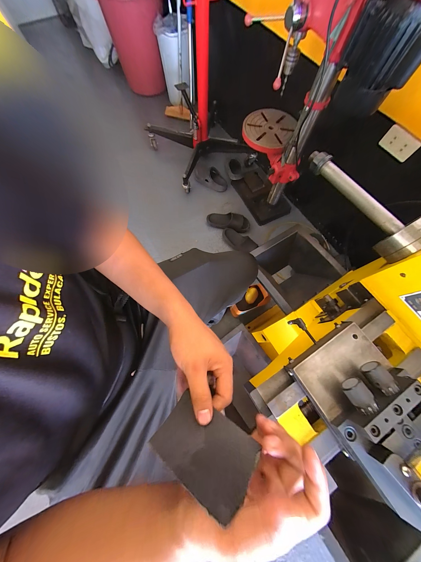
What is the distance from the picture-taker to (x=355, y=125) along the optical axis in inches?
24.04

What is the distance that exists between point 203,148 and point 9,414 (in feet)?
4.770

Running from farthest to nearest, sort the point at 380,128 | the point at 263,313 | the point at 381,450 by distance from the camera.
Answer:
the point at 263,313 → the point at 380,128 → the point at 381,450

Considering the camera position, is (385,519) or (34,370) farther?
(385,519)

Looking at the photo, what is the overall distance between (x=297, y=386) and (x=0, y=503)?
14.76 inches

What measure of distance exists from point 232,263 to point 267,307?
2.082 feet

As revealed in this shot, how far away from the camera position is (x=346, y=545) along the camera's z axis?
0.511 metres

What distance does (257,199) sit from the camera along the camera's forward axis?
1.167m

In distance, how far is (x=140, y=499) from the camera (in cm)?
21.3

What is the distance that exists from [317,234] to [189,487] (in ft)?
4.089

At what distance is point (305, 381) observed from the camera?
31.3 cm

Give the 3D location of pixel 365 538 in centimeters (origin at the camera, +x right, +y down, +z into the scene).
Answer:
(41.6, 68.9, 50.3)

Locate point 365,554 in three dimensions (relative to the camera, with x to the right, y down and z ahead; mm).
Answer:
(402, 704, 484)

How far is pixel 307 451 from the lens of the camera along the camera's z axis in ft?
0.555

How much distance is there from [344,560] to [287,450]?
61.5 centimetres

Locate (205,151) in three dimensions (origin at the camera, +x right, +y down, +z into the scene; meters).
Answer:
(-0.032, -0.875, 1.225)

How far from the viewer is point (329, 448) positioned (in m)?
0.300

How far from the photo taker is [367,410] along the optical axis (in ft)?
0.866

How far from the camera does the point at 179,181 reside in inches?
52.81

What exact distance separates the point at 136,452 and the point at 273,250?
2.287ft

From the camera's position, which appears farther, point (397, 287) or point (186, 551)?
point (397, 287)

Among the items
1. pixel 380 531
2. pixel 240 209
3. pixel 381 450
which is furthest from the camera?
pixel 240 209

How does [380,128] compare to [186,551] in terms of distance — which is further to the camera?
[380,128]
